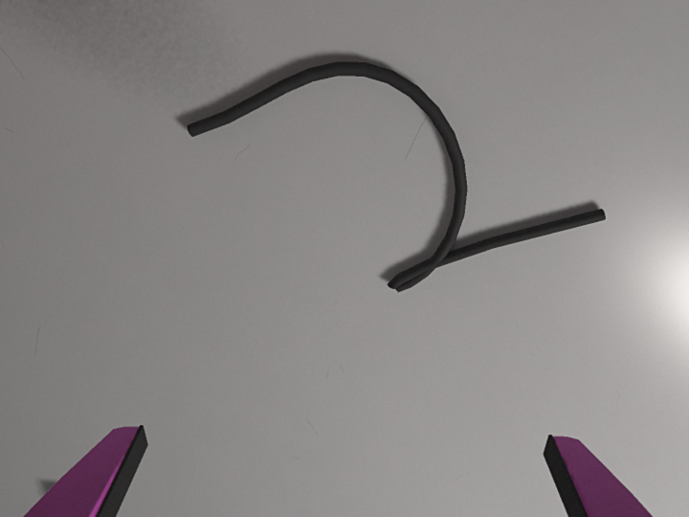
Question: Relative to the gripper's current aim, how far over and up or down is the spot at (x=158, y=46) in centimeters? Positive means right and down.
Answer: -7.4, -8.8

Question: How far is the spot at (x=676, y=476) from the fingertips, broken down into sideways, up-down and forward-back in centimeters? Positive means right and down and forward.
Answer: 18.9, 13.9, 10.0

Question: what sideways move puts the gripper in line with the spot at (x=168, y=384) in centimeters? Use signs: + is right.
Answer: -10.0

